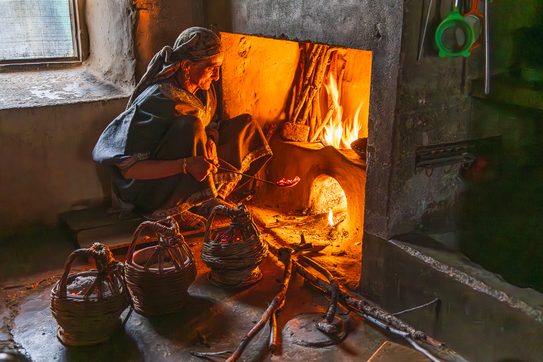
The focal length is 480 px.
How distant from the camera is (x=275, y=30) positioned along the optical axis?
3137 mm

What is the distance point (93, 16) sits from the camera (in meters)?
4.07

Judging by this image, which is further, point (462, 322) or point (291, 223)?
point (291, 223)

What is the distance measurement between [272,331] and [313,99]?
232 cm

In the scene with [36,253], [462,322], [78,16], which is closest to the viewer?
[462,322]

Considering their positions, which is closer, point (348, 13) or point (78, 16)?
point (348, 13)

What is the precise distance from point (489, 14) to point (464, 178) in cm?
87

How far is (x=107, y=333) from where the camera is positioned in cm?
238

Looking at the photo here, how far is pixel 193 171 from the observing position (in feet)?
10.4

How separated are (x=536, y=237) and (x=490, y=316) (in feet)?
2.20

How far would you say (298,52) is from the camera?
418cm

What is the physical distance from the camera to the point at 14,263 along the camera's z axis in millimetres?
3186

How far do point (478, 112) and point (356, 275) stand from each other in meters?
1.25

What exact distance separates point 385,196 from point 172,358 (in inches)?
53.1

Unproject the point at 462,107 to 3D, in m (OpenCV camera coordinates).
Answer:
(1.01, -0.39, 2.52)

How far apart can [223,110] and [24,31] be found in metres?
1.81

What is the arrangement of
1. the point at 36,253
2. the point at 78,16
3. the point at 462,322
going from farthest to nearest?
the point at 78,16 > the point at 36,253 > the point at 462,322

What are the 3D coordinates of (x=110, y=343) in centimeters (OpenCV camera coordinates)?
(-81, 82, 241)

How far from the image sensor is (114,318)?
7.77ft

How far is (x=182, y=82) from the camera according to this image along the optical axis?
3303 millimetres

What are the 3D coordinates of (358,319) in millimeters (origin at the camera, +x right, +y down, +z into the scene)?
(475, 761, 2615)

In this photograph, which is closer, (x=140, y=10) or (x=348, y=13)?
(x=348, y=13)

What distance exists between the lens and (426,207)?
2627 mm
